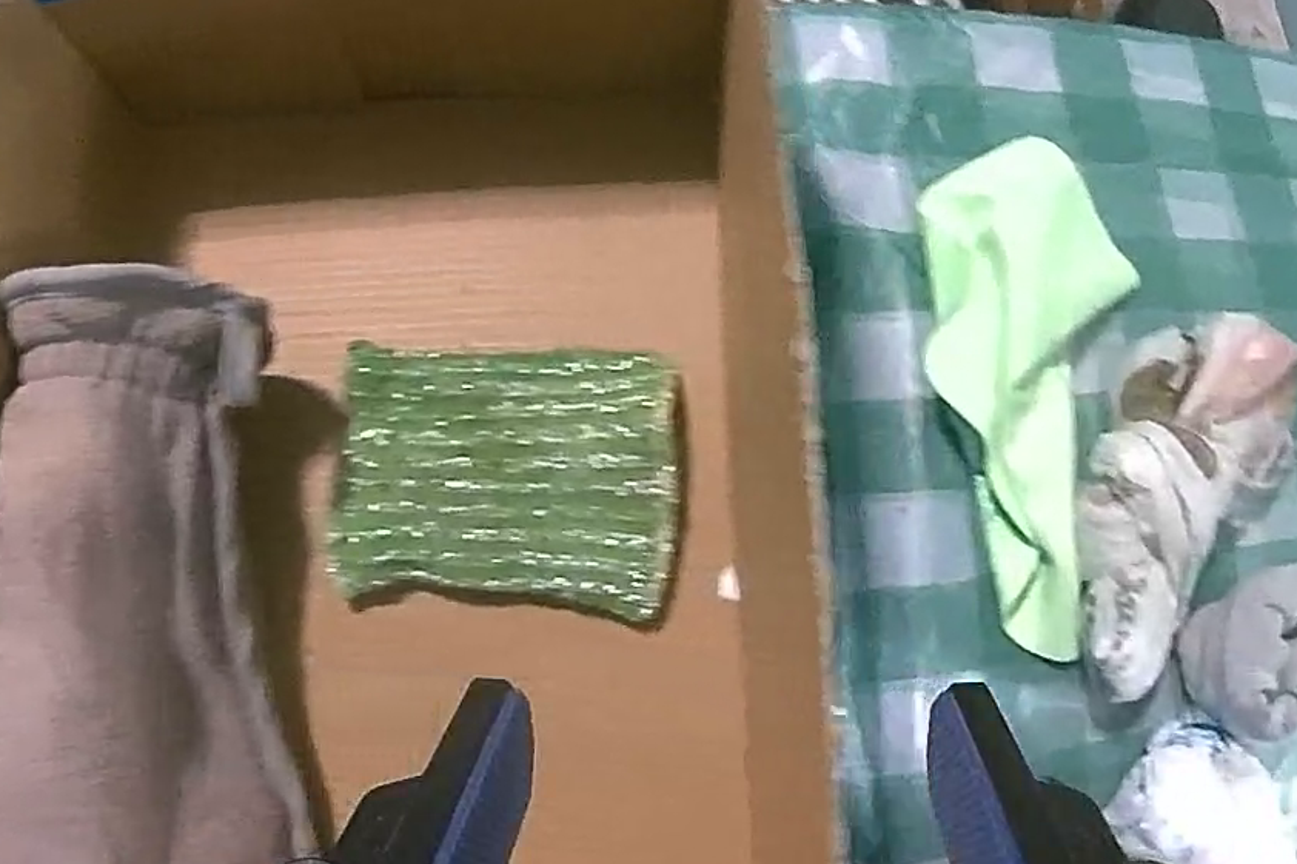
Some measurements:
Operator: If this image were projected onto a see-through screen, is the grey rolled sock @ [1270, 652] on the right or left for viewers on the projector's side?
Robot: right
Operator: Relative to the grey rolled sock @ [1270, 652], is the camera's pointing error a leftward one?
Robot: yes
Operator: Cropping away the half of the image with the part of the folded grey garment @ [130, 590], which half would be kept, left or right?
Robot: right
